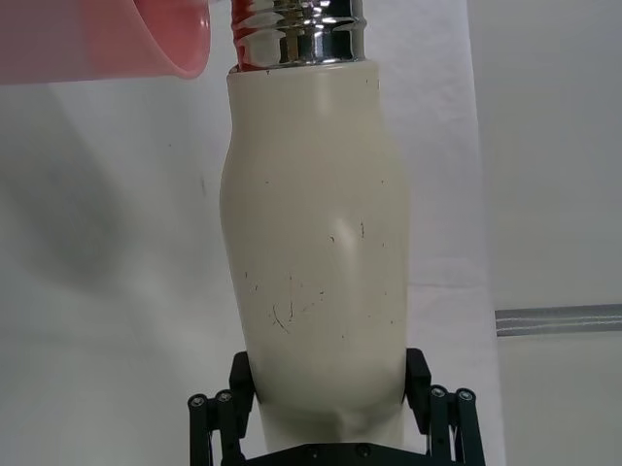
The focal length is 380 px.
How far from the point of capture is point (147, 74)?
0.420 ft

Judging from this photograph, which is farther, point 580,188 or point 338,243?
point 580,188

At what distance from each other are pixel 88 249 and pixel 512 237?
673 mm

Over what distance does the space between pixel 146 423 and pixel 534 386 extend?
707 mm

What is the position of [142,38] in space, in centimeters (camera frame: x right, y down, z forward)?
(-4.8, -5.6, 10.5)

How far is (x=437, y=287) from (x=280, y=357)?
0.424 metres

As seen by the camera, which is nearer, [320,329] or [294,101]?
[294,101]

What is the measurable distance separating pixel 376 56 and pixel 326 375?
19.43 inches

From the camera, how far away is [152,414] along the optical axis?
9.18 inches

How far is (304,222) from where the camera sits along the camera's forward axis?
0.361 ft

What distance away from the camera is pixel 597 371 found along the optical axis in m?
0.682

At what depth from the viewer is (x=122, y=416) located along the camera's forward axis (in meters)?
0.208

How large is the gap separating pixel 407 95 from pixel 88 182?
431 mm

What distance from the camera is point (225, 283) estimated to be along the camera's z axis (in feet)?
1.211

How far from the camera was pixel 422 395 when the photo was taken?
14.5cm

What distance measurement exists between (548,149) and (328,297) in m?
0.690

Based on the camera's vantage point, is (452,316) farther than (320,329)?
Yes

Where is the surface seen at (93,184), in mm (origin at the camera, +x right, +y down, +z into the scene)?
(-118, -29, 202)

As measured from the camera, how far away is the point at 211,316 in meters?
0.331

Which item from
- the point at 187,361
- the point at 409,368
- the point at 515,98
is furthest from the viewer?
the point at 515,98

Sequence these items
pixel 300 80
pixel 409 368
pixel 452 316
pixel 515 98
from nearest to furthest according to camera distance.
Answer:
pixel 300 80 < pixel 409 368 < pixel 452 316 < pixel 515 98

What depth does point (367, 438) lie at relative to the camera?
14.5 cm

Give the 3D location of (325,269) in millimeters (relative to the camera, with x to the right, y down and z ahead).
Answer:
(3, 9, 116)
